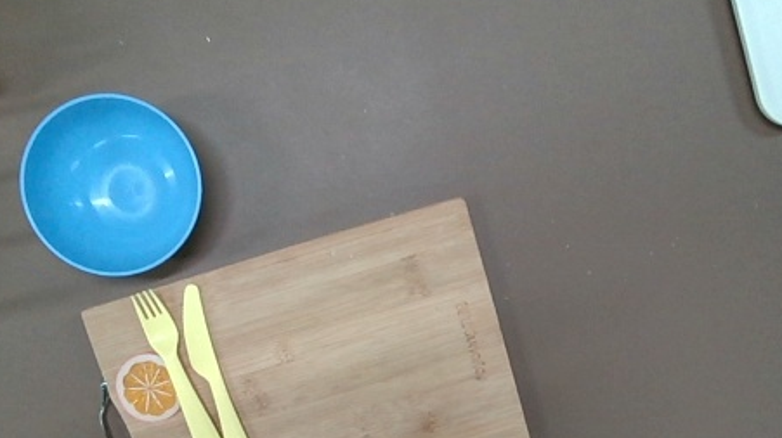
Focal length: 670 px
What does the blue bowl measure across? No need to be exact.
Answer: 133 millimetres
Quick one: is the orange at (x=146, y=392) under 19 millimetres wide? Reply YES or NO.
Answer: NO
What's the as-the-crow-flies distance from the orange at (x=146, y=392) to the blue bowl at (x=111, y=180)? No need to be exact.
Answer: 174 millimetres
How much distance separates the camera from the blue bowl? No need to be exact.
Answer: 536 millimetres
